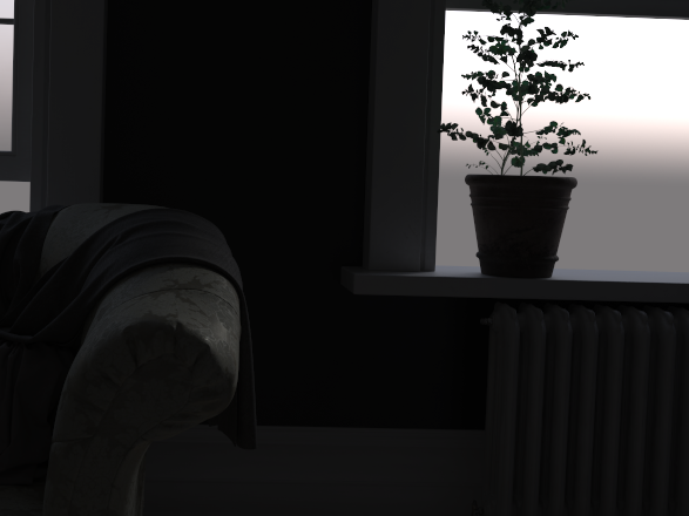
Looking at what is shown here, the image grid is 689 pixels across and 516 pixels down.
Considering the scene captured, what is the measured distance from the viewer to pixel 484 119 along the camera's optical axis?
12.2 ft

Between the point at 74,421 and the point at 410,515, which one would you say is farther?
the point at 410,515

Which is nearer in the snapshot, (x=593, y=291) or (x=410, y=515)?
(x=593, y=291)

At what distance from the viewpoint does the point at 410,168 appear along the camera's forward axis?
3623mm

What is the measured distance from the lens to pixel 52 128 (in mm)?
3432

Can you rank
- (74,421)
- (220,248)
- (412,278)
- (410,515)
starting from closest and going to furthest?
(74,421) < (220,248) < (412,278) < (410,515)

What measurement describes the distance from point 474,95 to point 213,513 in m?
1.72

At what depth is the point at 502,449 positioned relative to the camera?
3.51 metres

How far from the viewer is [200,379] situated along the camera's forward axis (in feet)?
6.59

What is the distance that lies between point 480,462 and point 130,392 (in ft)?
6.95

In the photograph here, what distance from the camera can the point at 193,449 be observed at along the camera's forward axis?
371cm

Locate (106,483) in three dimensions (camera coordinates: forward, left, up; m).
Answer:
(2.02, 0.47, -0.44)

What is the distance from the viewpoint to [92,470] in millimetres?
2016

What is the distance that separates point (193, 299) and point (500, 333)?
162 cm

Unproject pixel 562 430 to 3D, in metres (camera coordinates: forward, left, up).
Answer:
(3.51, -0.71, -0.57)

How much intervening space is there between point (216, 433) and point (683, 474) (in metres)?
1.58

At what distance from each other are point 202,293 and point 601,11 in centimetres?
218

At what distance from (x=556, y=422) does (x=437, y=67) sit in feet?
4.15

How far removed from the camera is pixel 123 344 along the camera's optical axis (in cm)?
200

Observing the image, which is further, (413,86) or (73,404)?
(413,86)

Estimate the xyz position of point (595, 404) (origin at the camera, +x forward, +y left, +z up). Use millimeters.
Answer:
(3718, -861, -503)

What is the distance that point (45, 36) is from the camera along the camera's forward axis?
3.44 meters

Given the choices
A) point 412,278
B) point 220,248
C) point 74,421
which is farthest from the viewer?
point 412,278
